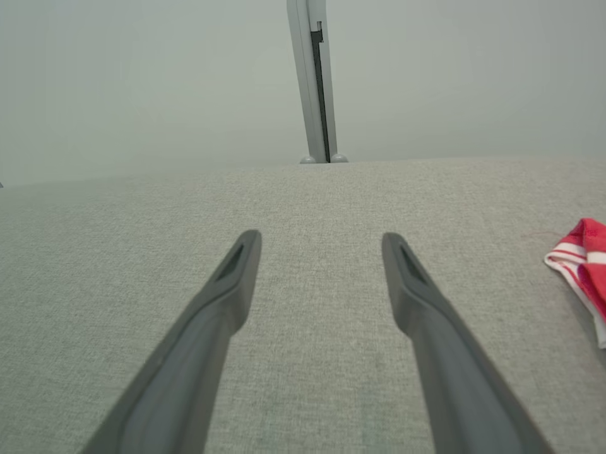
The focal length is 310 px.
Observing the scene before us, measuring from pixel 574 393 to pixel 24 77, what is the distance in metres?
1.06

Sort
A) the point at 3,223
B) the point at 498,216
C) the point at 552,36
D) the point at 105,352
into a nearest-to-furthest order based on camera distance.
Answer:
the point at 105,352 < the point at 498,216 < the point at 3,223 < the point at 552,36

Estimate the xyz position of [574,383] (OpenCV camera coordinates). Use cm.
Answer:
(13.9, 8.1, 14.4)

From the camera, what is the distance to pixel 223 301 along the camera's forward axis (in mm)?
79

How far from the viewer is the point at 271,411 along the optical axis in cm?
15.9

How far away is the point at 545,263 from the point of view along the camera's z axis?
20.6cm

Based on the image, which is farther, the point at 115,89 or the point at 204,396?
the point at 115,89

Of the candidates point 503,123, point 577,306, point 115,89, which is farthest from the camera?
point 115,89

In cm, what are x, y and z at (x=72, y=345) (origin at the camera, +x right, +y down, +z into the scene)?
(-15.4, 7.9, 21.2)

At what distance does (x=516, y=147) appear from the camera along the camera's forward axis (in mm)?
602

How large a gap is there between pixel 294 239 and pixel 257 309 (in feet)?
0.25

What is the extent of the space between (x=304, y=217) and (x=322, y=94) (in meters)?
0.44

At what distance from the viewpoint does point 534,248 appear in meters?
0.22

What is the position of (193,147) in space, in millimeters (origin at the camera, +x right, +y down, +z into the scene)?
(-258, -188, 745)

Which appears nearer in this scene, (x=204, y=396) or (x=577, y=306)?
(x=204, y=396)

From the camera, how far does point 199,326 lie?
0.07 metres

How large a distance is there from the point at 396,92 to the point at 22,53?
2.676ft

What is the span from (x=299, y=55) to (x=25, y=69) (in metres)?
0.63

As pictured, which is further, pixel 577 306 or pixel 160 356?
pixel 577 306

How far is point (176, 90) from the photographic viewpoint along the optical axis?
26.32 inches

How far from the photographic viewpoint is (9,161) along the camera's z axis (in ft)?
2.93

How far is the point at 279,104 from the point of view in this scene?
0.65m

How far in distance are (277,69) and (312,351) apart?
57.8 centimetres
